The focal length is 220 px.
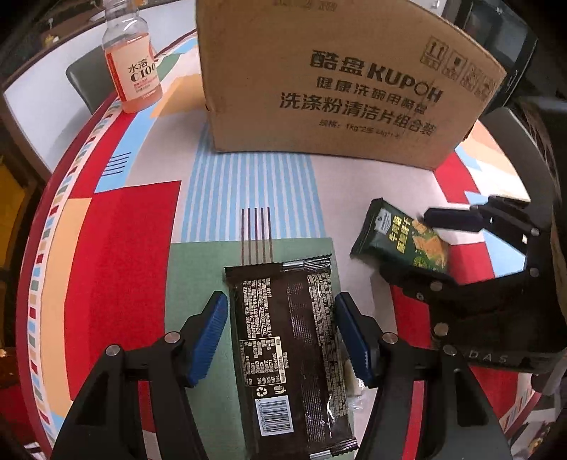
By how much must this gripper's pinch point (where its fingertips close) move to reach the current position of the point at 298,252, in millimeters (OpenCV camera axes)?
(11, -27, 10)

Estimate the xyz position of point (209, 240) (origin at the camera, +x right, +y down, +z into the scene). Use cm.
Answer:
(-4.7, 0.0, 13.9)

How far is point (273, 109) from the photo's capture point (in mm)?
132

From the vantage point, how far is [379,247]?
0.13 meters

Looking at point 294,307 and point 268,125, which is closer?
point 294,307

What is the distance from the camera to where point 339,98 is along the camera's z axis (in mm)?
123

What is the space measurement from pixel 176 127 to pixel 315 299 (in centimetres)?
21.3

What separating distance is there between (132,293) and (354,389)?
0.497ft

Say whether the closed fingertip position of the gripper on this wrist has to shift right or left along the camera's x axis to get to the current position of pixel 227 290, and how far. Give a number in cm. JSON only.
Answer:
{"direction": "left", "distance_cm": 3.2}

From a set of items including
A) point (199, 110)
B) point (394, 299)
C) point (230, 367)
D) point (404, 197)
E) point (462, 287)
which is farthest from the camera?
point (199, 110)

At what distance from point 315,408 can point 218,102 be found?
19.4 cm

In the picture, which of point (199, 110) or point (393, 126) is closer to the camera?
point (393, 126)

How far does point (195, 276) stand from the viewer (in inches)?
5.04

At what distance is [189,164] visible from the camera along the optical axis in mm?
166

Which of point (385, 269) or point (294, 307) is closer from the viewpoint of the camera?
point (294, 307)

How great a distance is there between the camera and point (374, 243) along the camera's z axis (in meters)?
0.13

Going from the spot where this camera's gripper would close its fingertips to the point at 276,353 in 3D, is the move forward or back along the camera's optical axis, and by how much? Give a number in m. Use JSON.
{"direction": "back", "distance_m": 0.030}

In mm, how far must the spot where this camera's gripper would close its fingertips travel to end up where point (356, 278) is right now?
51

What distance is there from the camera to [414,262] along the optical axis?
5.17 inches

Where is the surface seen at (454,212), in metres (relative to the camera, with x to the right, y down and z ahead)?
(0.136, -0.022, 0.130)

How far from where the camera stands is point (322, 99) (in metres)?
0.12

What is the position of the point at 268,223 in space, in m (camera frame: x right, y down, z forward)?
(-0.009, -0.012, 0.148)

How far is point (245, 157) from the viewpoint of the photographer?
6.76 inches

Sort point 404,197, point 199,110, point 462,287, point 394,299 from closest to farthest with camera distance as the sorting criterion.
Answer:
point 462,287 < point 394,299 < point 404,197 < point 199,110

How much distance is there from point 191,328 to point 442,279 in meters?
0.13

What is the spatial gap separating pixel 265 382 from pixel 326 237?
9.9 cm

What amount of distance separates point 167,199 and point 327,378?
16.2cm
